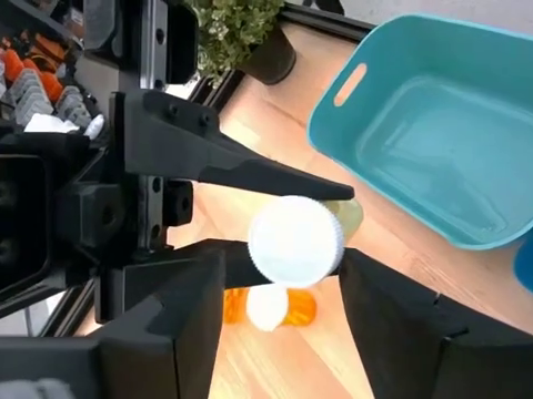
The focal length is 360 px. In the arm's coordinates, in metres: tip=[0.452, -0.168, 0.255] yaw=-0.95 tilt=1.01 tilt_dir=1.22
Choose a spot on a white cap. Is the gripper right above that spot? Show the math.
White cap: at (294, 239)
Where the gripper would land: (280, 262)
Error right in the image: about 0.010 m
Error up in the image: about 0.002 m
Image right, in the arm's axes = (cos(yaw), sin(yaw)) = (cos(-0.95), sin(-0.95)) = (0.582, -0.813)
Image up, in the arm's axes = (-sin(yaw), cos(yaw)) = (0.813, 0.582)
Move = error right * image right + error up * image up = 0.010 * (0.582, -0.813) + 0.002 * (0.813, 0.582) = (0.007, -0.007) m
Goal = tip + move = (0.452, -0.168) + (0.007, -0.007) = (0.459, -0.175) m
Length of the move = sqrt(0.007^2 + (-0.007)^2) = 0.010 m
Lined up (within 0.02 m)? 0.010 < 0.02, so yes
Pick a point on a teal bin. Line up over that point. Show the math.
Teal bin: at (466, 144)
Where the gripper would land: (280, 262)
Error right in the image: about 0.031 m
Error up in the image: about 0.151 m
Image right, in the arm's axes = (cos(yaw), sin(yaw)) = (cos(-0.95), sin(-0.95)) = (0.582, -0.813)
Image up, in the arm's axes = (-sin(yaw), cos(yaw)) = (0.813, 0.582)
Move = error right * image right + error up * image up = 0.031 * (0.582, -0.813) + 0.151 * (0.813, 0.582) = (0.141, 0.063) m
Goal = tip + move = (0.452, -0.168) + (0.141, 0.063) = (0.593, -0.105) m
Length of the move = sqrt(0.141^2 + 0.063^2) = 0.154 m
Lined up before moving (within 0.02 m)? 0.154 >= 0.02, so no
